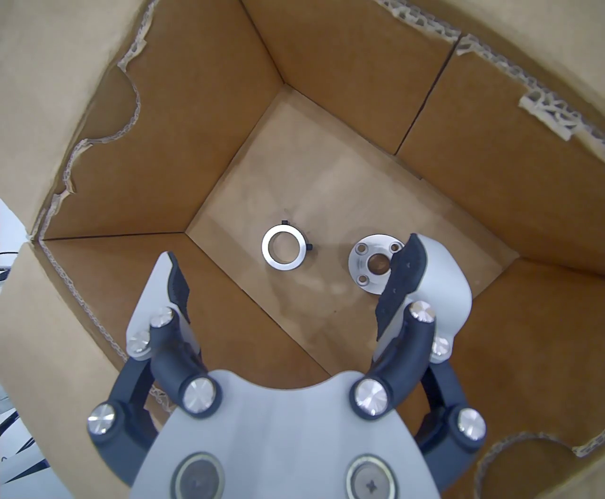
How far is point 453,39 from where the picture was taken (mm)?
74 mm, roughly.
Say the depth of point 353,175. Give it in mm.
Depth: 229 mm.
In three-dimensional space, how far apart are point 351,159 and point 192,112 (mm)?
My estimate is 152 mm.
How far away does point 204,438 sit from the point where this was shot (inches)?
Point 204,438 sits about 2.0 in away.
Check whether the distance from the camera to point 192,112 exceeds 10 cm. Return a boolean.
true
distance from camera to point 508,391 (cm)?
11.6 cm.
